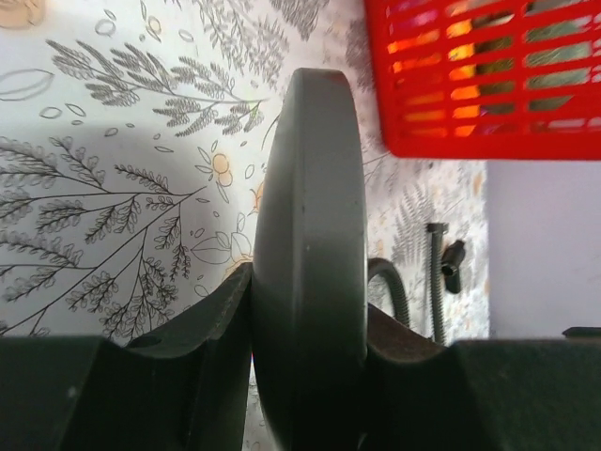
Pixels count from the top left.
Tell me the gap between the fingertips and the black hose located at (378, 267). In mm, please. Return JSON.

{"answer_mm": 191}

